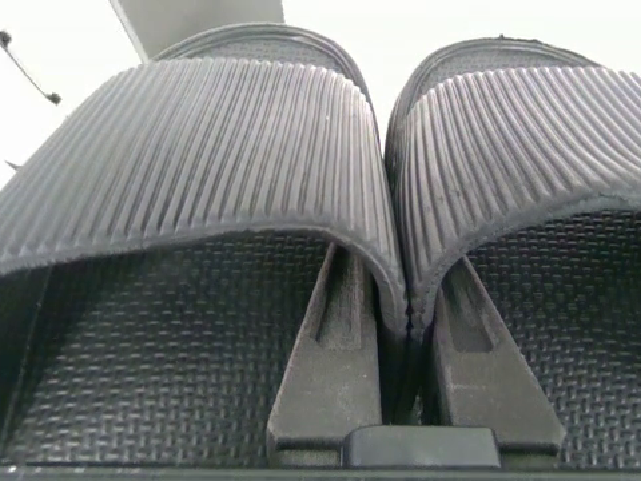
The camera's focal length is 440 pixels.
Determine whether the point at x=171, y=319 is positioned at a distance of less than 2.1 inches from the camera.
nope
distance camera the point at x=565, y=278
approximately 4.5 inches
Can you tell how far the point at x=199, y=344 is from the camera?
approximately 4.6 inches
